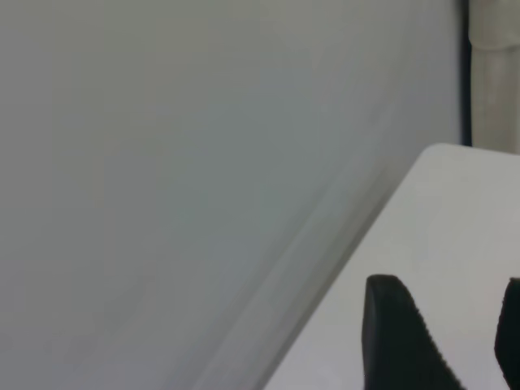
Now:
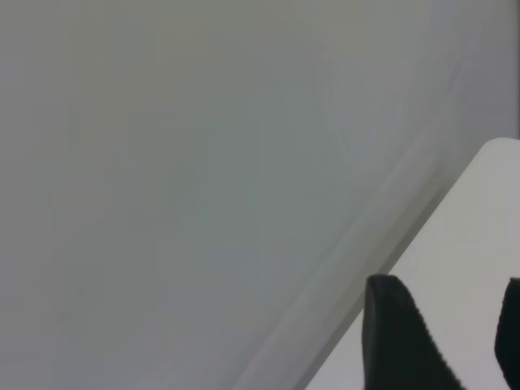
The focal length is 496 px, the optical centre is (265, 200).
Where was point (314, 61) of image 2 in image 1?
[251, 69]
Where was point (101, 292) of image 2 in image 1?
[21, 318]
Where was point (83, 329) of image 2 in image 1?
[2, 358]
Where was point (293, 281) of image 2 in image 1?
[237, 294]
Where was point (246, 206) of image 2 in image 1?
[183, 219]
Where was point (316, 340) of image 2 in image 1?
[262, 353]
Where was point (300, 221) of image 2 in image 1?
[242, 232]
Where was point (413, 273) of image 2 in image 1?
[357, 280]
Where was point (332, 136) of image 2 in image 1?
[273, 144]
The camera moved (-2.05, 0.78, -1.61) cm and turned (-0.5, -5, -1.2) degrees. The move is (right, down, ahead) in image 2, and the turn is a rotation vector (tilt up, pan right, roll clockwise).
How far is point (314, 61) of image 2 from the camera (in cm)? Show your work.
In image 1: (251, 69)
Lens distortion: small
With the camera's turn undone = (251, 69) rotated by (0.5, 5, 1.2) degrees = (297, 64)
Parallax in x = 297 - 314 = -17 px
Pixels from centre = 297 - 265 = 32 px
Depth = (focal length · move right - pixels from centre · move ahead) / parallax = (496 · (-2.05) - 32 · (-1.61)) / (-17) = (-1016.8 - (-51.52)) / (-17) = -965.28 / (-17) = 56.8 cm
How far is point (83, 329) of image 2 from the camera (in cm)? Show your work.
In image 1: (2, 358)
Lens distortion: small
With the camera's turn undone = (2, 358) rotated by (0.5, 5, 1.2) degrees = (53, 342)
Parallax in x = 53 - 83 = -30 px
Pixels from centre = 53 - 265 = -212 px
Depth = (focal length · move right - pixels from centre · move ahead) / parallax = (496 · (-2.05) - (-212) · (-1.61)) / (-30) = (-1016.8 - 341.32) / (-30) = -1358.12 / (-30) = 45.3 cm
